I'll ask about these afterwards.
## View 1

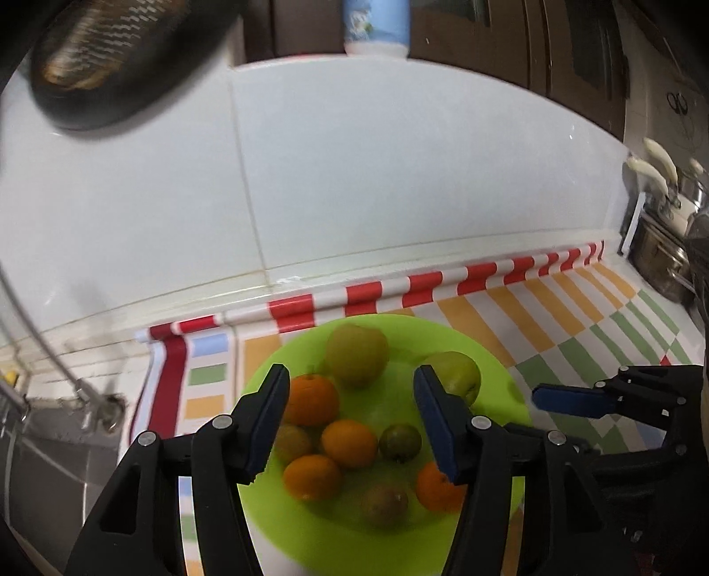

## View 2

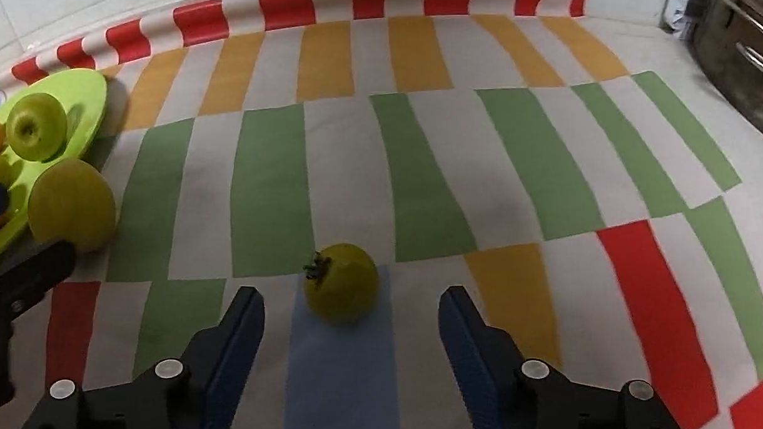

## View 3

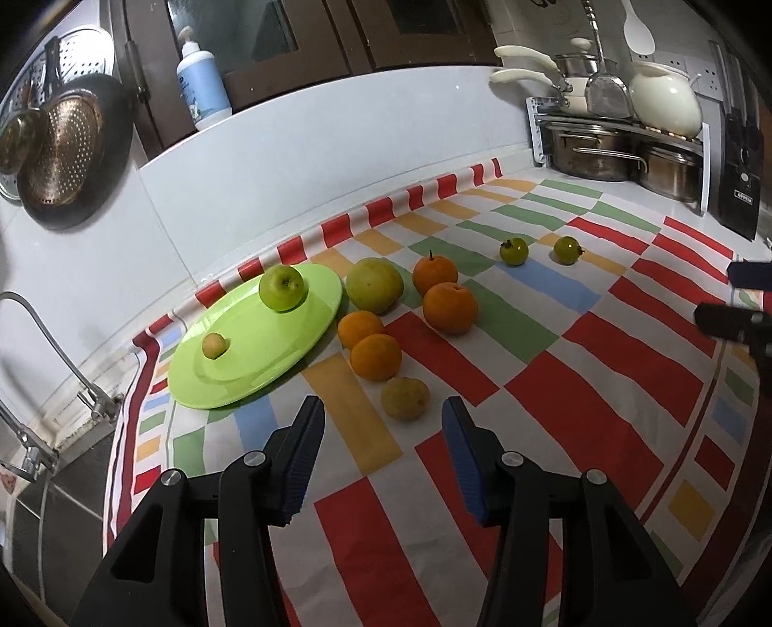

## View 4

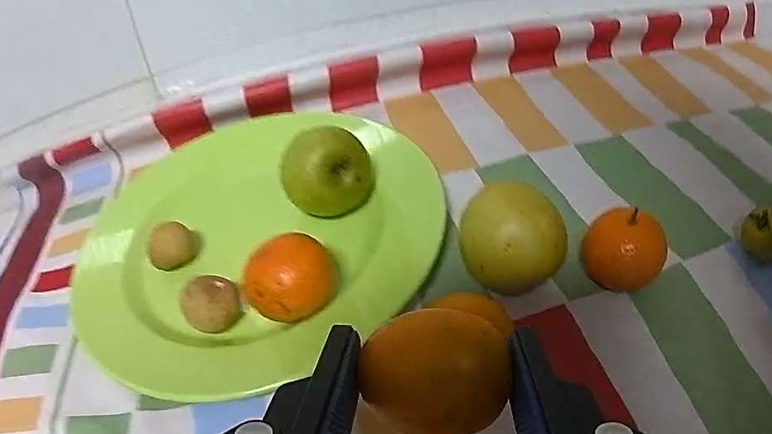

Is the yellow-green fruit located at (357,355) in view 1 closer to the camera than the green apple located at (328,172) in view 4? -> Yes
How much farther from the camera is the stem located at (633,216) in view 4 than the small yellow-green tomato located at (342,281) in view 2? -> 8.6 centimetres
